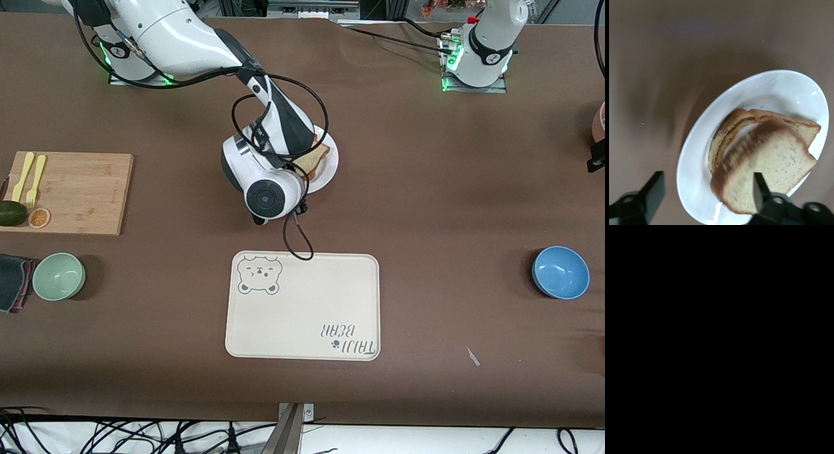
Relative to my fingertips, how far to the side is the top slice at pixel (x=765, y=169), in centimetres?

right 5.4 cm

How much higher or lower than the tool line is the top slice at pixel (x=765, y=169), as seen by the wrist camera, in centimetres?

up 0.2 cm

If I'm looking through this camera, how far away is the top slice at pixel (x=765, y=169), in centimetres?

18.0 cm

